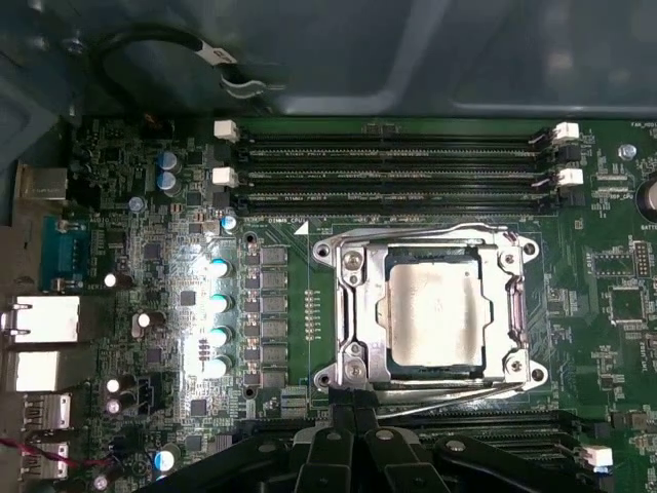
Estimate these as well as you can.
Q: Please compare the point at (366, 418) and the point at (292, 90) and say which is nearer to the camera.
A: The point at (366, 418).
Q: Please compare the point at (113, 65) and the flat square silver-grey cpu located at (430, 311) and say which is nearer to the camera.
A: The point at (113, 65).
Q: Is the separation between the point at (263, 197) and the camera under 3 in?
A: Nope.
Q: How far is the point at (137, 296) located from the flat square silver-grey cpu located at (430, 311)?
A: 5.1 in.
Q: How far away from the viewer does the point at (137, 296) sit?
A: 7.0 in.
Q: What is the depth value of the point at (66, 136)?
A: 7.3 in.
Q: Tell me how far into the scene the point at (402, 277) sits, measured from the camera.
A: 6.9 in.
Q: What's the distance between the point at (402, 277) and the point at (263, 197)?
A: 2.8 in.
